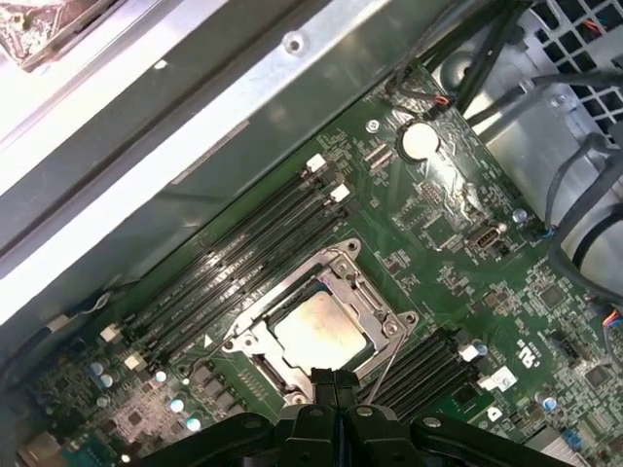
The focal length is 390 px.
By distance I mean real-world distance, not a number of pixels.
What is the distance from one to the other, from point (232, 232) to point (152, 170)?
0.496ft

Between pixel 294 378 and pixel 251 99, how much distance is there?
18.9 centimetres

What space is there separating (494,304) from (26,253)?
23.1cm

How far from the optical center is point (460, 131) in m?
0.224

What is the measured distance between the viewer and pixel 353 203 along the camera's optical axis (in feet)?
0.742

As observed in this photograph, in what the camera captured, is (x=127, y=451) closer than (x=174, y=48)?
No

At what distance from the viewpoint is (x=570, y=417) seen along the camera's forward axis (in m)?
0.239

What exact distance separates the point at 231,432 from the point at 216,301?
0.132 m

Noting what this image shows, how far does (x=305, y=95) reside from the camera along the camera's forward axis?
139mm

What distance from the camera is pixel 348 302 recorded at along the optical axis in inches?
8.82

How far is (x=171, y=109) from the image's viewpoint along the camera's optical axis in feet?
0.244

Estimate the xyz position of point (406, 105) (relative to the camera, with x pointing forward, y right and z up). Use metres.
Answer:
(0.223, 0.055, 0.077)

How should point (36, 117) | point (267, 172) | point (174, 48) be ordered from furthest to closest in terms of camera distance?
point (36, 117) > point (267, 172) > point (174, 48)

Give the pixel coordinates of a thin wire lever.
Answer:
(380, 380)

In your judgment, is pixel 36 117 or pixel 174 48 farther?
pixel 36 117

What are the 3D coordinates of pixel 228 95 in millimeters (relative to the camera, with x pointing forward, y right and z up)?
(75, -16, 28)

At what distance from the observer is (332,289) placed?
0.223 metres

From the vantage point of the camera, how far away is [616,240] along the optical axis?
0.244m
